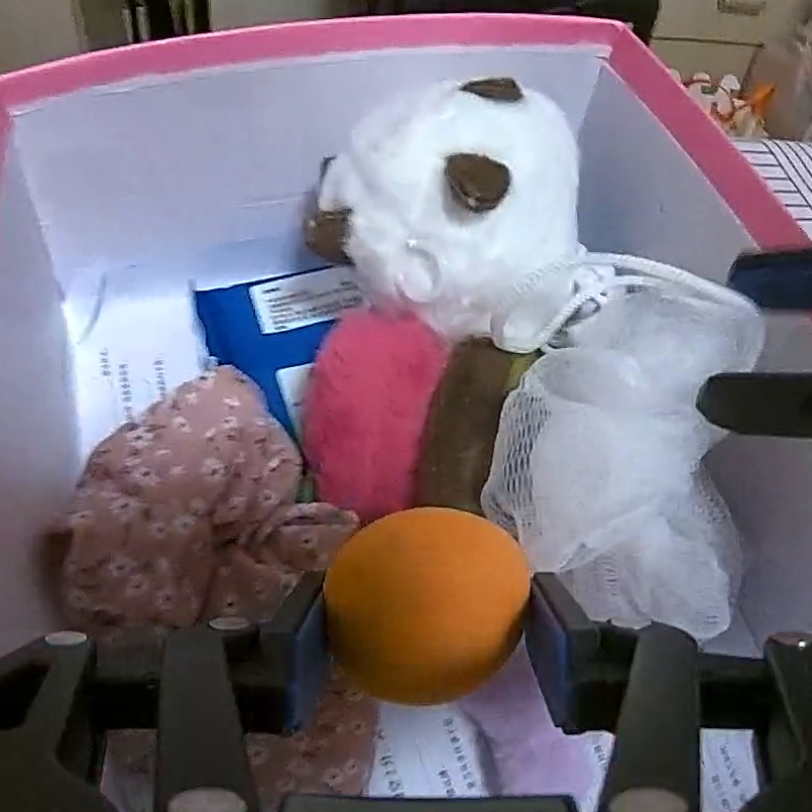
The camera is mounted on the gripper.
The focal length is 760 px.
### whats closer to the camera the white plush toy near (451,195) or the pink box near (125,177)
white plush toy

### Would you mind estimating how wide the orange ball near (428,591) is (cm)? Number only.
3.7

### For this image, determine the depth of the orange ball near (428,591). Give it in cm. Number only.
13.1

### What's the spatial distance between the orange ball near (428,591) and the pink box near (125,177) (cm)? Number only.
17.0

